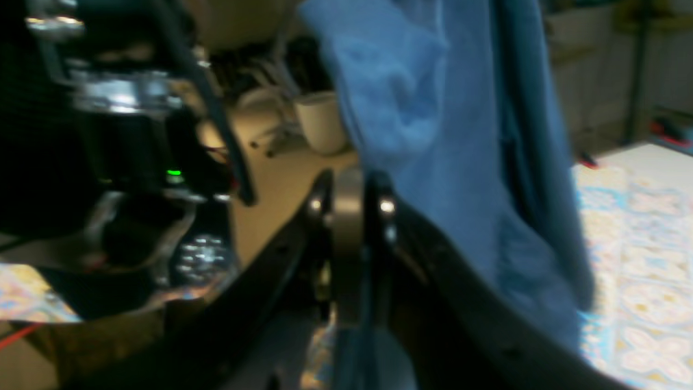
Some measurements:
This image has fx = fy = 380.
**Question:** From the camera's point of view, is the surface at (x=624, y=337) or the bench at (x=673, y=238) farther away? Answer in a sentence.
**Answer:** Checking the bench at (x=673, y=238) against the surface at (x=624, y=337), the farther from the camera turns out to be the bench at (x=673, y=238).

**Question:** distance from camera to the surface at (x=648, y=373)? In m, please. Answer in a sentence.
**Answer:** From the viewpoint of this photo, the surface at (x=648, y=373) is 0.390 meters away.

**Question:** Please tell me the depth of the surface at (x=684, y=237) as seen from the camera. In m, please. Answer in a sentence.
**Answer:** In camera coordinates, the surface at (x=684, y=237) has a depth of 0.539 meters.

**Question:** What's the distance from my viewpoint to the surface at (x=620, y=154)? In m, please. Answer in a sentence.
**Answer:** The surface at (x=620, y=154) sits 0.762 meters from the camera.

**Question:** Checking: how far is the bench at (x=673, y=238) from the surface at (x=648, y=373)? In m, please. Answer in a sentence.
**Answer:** The vector from the bench at (x=673, y=238) to the surface at (x=648, y=373) has a length of 0.257 meters.

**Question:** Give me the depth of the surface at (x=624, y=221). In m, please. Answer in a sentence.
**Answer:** The surface at (x=624, y=221) lies at roughly 0.596 meters from the camera.

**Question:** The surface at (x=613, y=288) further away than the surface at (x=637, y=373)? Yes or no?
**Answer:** yes

